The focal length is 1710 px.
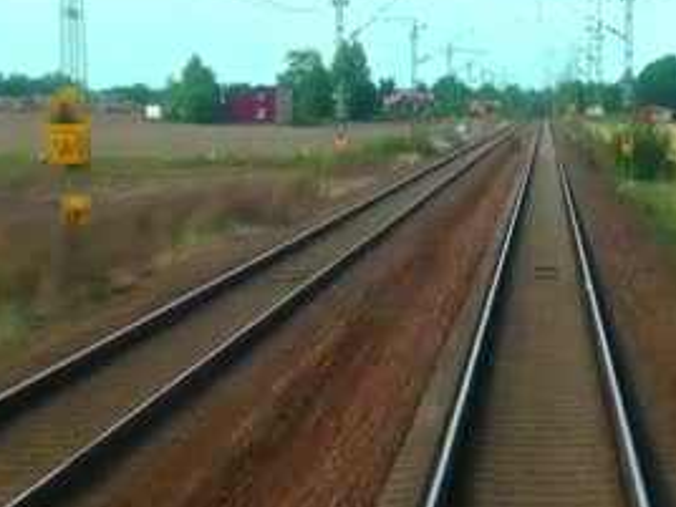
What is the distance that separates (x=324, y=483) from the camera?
12.9 m

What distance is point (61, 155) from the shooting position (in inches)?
1055

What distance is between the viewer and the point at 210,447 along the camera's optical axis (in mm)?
14217

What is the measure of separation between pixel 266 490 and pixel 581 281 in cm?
1531

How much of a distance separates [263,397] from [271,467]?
3.19m

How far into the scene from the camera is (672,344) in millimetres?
20549

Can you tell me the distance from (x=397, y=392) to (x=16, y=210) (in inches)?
1254

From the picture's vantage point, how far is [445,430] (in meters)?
14.5

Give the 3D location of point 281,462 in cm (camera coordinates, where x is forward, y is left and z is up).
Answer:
(1367, 45, -167)

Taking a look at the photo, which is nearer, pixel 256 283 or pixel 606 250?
pixel 256 283

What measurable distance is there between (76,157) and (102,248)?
5.97 metres

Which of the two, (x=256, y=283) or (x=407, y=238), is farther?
(x=407, y=238)

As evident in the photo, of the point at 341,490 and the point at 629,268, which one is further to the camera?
the point at 629,268

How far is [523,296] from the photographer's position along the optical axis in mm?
25503

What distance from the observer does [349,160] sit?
2966 inches

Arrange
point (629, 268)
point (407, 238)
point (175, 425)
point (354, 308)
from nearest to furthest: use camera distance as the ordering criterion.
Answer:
point (175, 425)
point (354, 308)
point (629, 268)
point (407, 238)

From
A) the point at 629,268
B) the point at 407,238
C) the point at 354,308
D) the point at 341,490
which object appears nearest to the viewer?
the point at 341,490

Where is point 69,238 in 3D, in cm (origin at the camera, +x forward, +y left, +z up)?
(2862, 439, 24)

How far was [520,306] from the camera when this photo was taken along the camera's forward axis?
24212 mm

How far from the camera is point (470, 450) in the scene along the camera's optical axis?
14044mm

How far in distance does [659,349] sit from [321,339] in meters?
4.09

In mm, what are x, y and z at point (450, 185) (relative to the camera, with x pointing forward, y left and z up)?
(58853, -3856, 2346)

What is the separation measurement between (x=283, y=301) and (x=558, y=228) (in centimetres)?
1682
